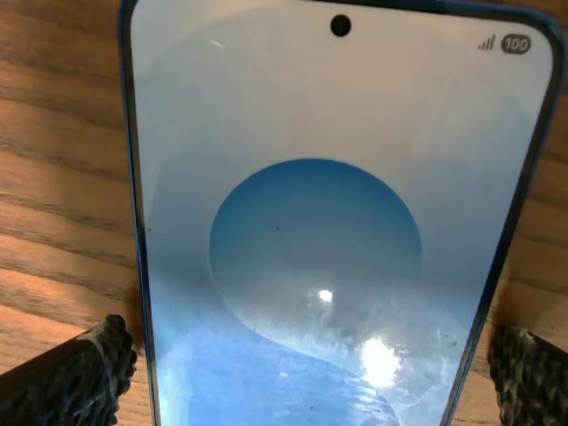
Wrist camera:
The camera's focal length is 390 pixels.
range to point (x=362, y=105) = 7 centimeters.
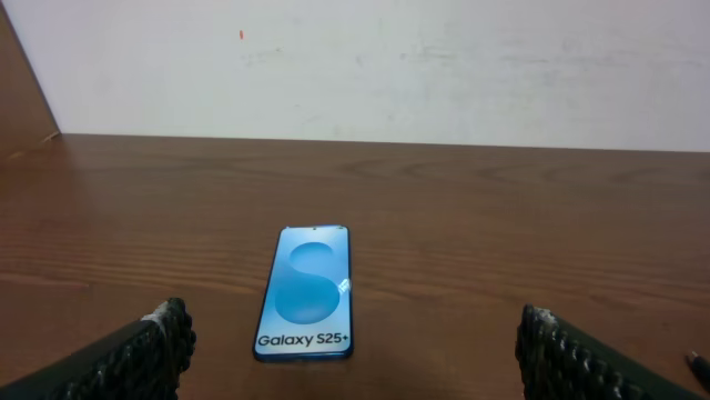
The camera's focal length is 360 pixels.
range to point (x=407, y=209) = 44 centimeters.
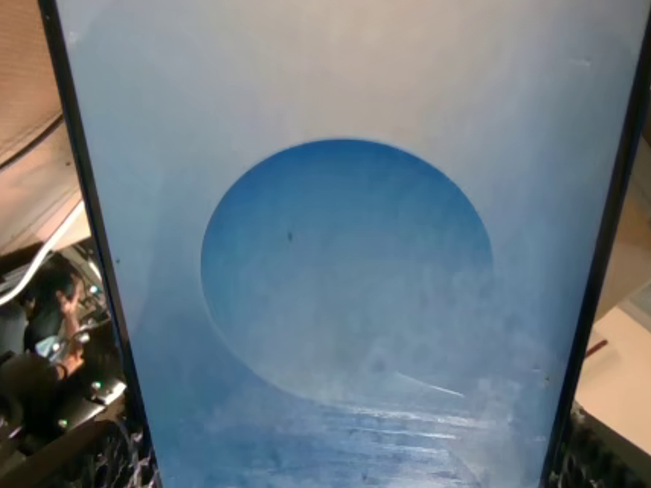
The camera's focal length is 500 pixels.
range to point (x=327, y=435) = 9 centimeters.
